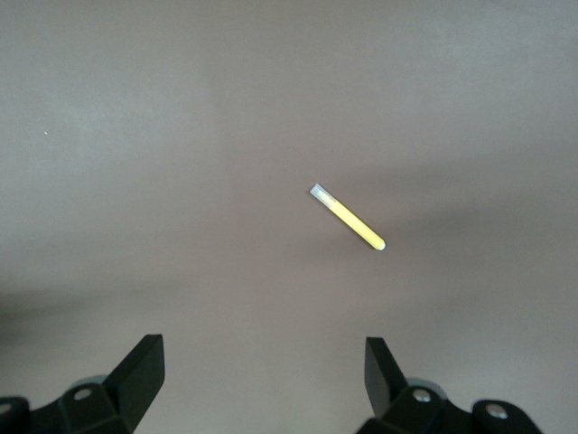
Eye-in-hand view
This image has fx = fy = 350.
Where along the depth axis is the yellow pen at (349, 219), counting from the camera, in meters?
0.485 m
Give me the side offset to the yellow pen at (349, 219), measured from the fingertips. In meters, please.
right 0.095 m
